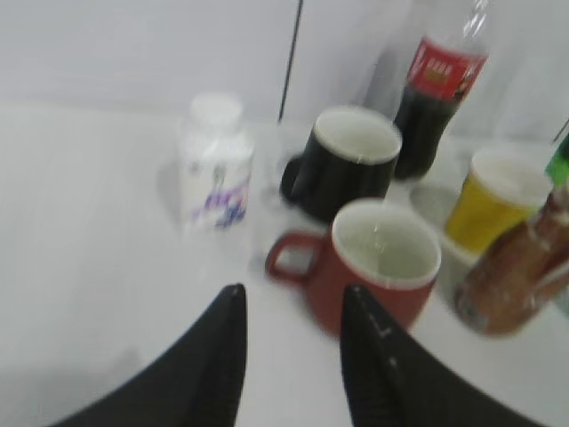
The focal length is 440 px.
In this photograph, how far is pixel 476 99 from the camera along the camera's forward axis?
55.4 cm

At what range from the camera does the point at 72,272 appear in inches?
13.23

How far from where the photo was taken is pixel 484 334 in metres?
0.354

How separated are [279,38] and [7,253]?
1.059 feet

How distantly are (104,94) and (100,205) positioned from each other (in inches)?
6.32

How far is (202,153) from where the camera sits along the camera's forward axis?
32.0cm

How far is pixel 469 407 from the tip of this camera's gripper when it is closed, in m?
0.060

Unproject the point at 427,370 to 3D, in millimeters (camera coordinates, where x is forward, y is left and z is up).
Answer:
(77, -25, -30)

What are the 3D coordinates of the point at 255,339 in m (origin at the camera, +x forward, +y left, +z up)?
(0.322, 0.021, -0.103)

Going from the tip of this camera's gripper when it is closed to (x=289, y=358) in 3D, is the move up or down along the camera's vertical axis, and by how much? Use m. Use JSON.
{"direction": "down", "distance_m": 0.080}

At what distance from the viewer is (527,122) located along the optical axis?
1.942 ft

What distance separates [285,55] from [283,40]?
1.7 centimetres

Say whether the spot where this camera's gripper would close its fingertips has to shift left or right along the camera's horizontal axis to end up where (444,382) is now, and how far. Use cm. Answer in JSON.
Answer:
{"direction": "right", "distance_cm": 2.4}

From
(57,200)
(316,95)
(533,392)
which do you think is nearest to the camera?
(533,392)

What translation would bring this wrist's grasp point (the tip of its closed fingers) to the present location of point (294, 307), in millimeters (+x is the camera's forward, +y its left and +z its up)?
(227, -5, -51)

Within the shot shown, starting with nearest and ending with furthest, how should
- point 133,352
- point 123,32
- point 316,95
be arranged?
point 133,352
point 123,32
point 316,95

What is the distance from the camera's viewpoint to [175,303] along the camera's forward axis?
0.331m

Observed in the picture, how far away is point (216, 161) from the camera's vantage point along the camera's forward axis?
1.060 feet

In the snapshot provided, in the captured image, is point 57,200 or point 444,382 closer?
point 444,382

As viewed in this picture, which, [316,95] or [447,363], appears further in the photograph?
[316,95]

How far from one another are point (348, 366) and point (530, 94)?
566 mm

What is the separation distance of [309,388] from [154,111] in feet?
1.151

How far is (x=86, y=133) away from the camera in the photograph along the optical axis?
0.458 meters

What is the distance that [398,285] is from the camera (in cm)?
27.6

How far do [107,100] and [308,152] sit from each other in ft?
0.837

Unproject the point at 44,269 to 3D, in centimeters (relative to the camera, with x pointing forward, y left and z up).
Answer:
(33.4, 18.2, -5.4)

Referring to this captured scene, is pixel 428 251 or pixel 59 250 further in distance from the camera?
pixel 59 250
